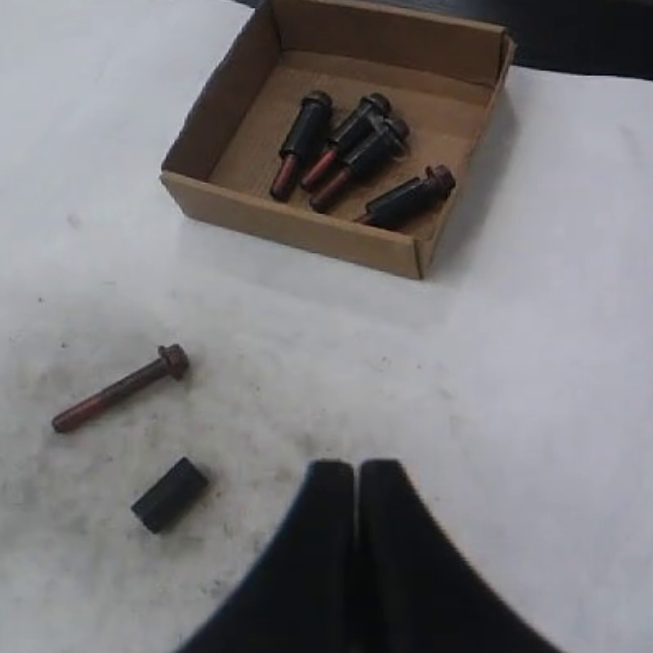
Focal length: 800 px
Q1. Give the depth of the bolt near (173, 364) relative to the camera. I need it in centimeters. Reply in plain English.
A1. The estimated depth of the bolt near (173, 364) from the camera is 41.1 centimeters.

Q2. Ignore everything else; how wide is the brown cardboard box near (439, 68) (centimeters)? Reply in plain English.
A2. The breadth of the brown cardboard box near (439, 68) is about 16.0 centimeters.

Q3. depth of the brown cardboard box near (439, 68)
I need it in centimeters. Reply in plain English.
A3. Measured from the camera, the brown cardboard box near (439, 68) is 49.3 centimeters away.

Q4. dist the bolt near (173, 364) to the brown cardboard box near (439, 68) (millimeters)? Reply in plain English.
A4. A straight line from the bolt near (173, 364) to the brown cardboard box near (439, 68) would be 240 millimeters long.

